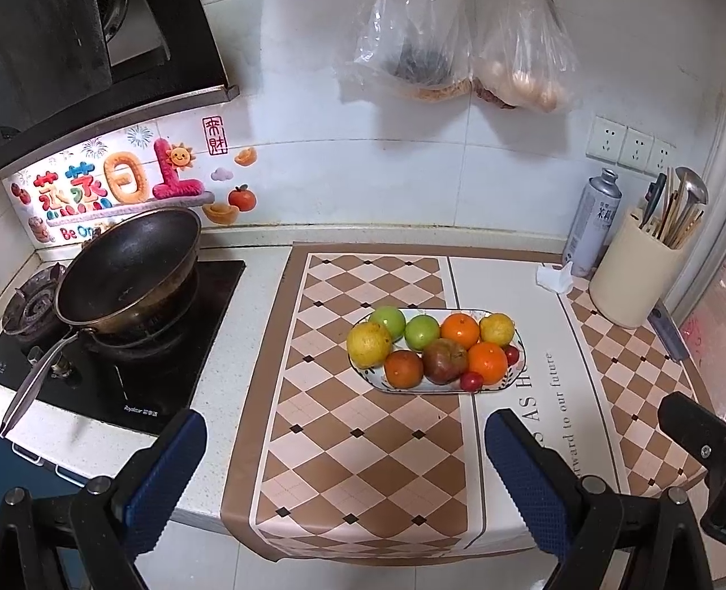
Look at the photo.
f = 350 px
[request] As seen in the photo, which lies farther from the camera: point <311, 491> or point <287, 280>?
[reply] point <287, 280>
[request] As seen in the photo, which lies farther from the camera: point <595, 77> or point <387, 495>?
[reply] point <595, 77>
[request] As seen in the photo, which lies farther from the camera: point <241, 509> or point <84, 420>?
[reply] point <84, 420>
